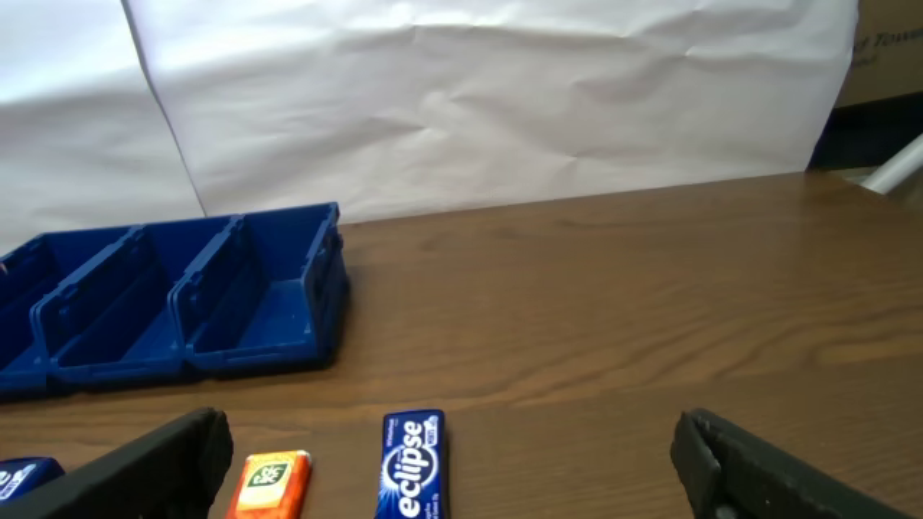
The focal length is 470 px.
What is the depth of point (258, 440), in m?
0.320
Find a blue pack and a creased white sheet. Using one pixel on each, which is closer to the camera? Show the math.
Blue pack: at (414, 447), depth ≈ 27.3 cm
Creased white sheet: at (392, 107), depth ≈ 54.9 cm
Depths: 27.3 < 54.9
Closer: blue pack
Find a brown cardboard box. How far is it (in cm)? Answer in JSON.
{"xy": [886, 71], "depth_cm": 63.2}
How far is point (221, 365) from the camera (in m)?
0.354
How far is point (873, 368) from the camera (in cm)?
32.4
